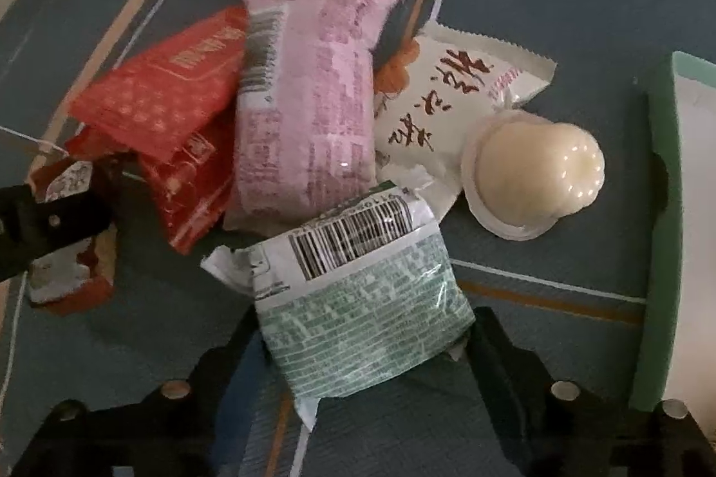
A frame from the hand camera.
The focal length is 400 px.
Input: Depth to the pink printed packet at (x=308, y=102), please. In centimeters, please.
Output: roughly 12.2 centimeters
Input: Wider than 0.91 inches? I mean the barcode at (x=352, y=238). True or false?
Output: false
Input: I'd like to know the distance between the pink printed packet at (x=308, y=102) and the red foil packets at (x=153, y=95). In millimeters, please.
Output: roughly 59 millimeters
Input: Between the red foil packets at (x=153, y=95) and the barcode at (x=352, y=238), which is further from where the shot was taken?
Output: the red foil packets
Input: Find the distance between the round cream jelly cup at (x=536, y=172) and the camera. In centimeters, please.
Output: roughly 10.7 centimeters
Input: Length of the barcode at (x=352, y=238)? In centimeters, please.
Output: roughly 3.2 centimeters
